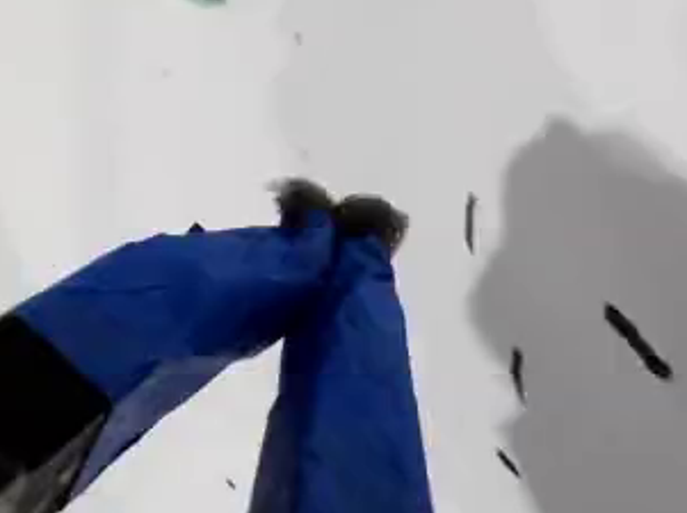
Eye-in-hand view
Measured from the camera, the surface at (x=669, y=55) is 7.6 in away.
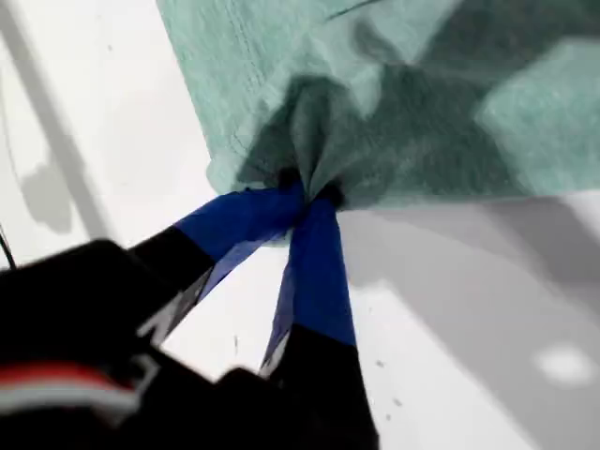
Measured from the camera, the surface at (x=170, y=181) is 7.8 in away.
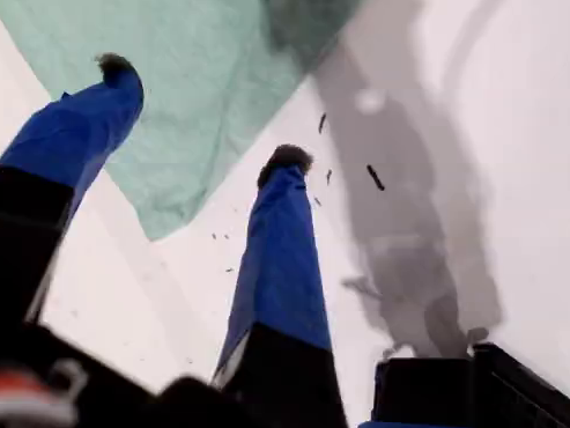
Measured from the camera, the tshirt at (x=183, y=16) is 11.5 in away.
